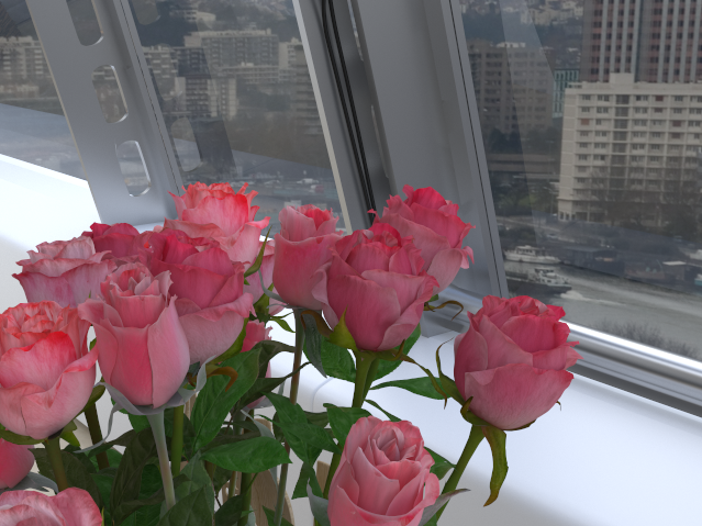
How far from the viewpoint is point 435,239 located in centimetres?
54

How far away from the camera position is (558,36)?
2.03m

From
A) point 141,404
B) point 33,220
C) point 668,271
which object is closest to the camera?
point 141,404

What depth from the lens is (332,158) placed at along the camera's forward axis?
228 cm

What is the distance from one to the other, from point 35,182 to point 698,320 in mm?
3378

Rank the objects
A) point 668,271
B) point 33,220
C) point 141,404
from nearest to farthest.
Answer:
point 141,404 < point 668,271 < point 33,220

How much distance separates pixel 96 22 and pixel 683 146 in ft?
7.98

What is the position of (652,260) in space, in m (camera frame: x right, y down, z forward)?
(0.63, -0.01, 2.11)

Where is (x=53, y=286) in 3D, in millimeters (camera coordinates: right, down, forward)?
(-169, 13, 542)

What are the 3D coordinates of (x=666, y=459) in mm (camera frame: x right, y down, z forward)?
(591, 369, 1897)

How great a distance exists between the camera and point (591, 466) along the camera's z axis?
1928mm

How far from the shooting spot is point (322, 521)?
421mm

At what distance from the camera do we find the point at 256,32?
2.84m

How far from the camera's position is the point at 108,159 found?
3.55m

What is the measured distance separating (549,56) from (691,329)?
0.65 meters

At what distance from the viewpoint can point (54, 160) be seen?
4609 mm

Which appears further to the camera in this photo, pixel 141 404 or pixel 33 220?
pixel 33 220

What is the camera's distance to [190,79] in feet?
10.7

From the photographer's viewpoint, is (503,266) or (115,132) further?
(115,132)

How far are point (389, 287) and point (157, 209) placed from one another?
333 centimetres

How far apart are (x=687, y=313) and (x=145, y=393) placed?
6.11ft

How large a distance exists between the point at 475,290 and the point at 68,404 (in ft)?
7.14

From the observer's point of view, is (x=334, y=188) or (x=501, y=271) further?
(x=334, y=188)
